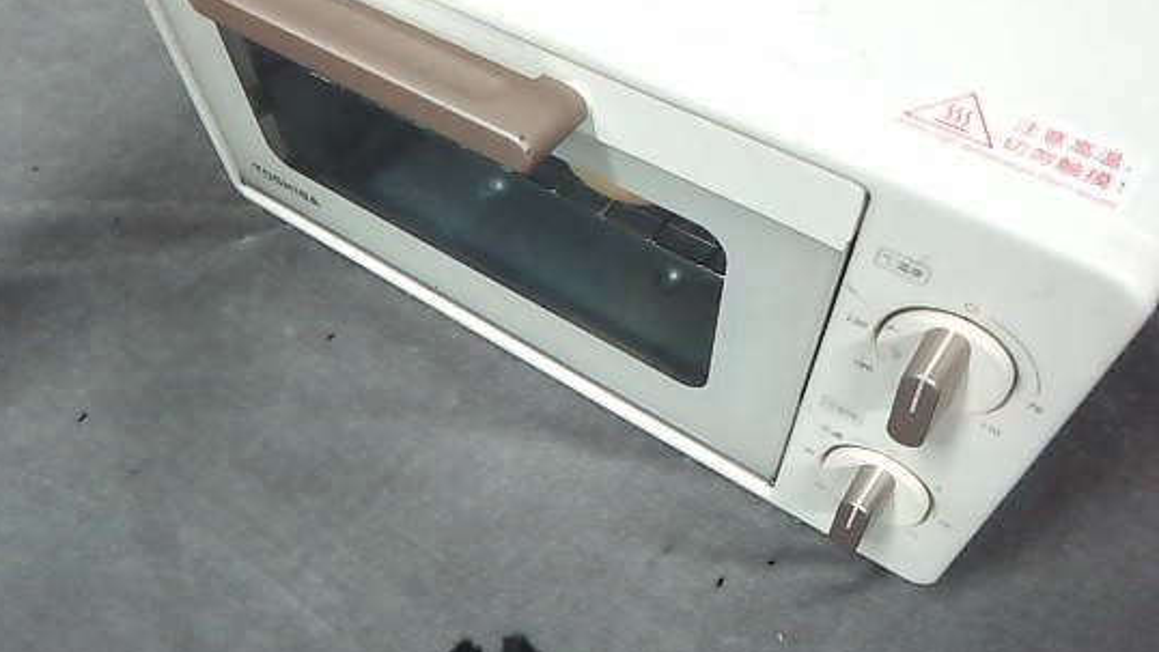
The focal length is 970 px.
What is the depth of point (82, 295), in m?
0.499
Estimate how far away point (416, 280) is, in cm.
44.6
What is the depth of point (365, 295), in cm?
48.1
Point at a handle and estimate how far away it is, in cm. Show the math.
Position in the image: (509, 117)
Edges: (365, 96), (398, 21)
Apparent size = √((398 - 365)² + (96 - 21)²) = 82 px
Physical size ≈ 2.4 cm
Depth = focal length × physical size / apparent size = 970 × 2.4 / 82 = 28.4 cm
